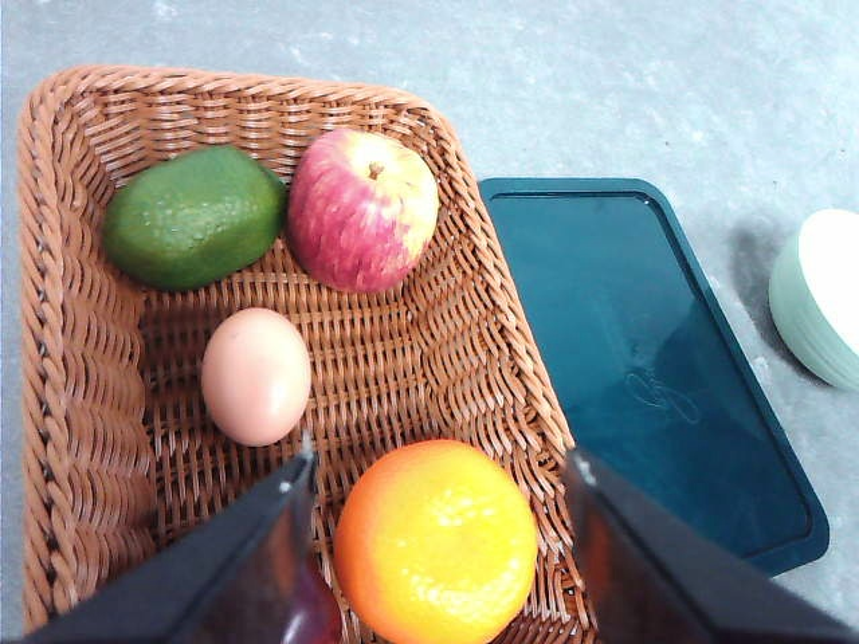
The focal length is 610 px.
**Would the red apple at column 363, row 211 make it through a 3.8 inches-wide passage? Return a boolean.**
True

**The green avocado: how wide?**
A grasp on the green avocado requires a jaw opening of about 2.1 inches.

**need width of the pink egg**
The width of the pink egg is 1.7 inches.

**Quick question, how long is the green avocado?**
At full length, the green avocado measures close to 3.2 inches.

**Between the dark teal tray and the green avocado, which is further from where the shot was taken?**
From the camera's viewpoint, the farther of the green avocado and the dark teal tray is the dark teal tray.

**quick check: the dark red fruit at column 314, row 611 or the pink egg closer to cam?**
When the dark red fruit at column 314, row 611 and the pink egg are compared by distance to the camera, the closer is the dark red fruit.

